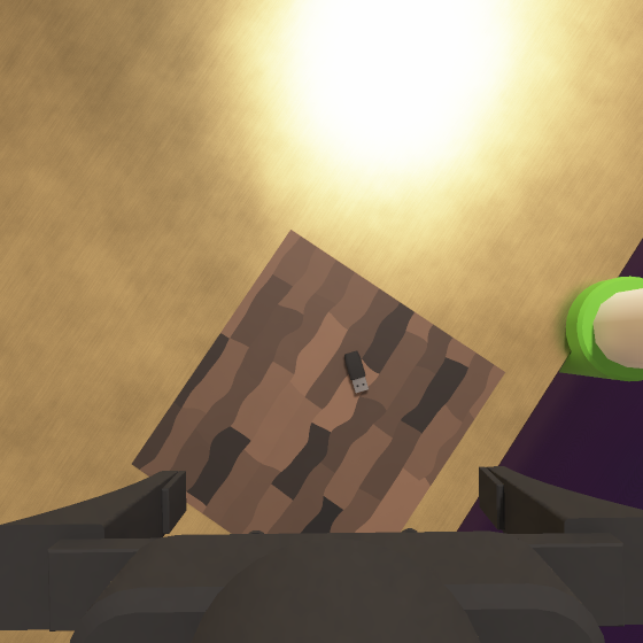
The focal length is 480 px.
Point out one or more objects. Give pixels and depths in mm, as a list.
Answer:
- plug (356,371): 420 mm

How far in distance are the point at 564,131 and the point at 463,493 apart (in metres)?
0.339

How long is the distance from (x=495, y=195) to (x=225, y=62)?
0.908 ft

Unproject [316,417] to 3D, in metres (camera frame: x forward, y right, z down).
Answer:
(0.426, -0.005, 0.085)

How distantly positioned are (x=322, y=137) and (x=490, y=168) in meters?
0.156

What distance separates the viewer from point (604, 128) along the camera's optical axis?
43.6cm

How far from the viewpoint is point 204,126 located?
44.0 centimetres

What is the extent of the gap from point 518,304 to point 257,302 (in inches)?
9.23

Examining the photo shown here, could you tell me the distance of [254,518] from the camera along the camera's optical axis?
0.423 metres

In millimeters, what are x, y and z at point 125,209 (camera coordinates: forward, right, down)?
(438, -179, -102)

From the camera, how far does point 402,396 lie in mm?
426

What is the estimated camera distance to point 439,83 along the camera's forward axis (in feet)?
1.442

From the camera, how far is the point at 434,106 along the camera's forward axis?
0.439m

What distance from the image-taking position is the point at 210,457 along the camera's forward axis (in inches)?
16.76

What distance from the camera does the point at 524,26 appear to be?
0.441 m
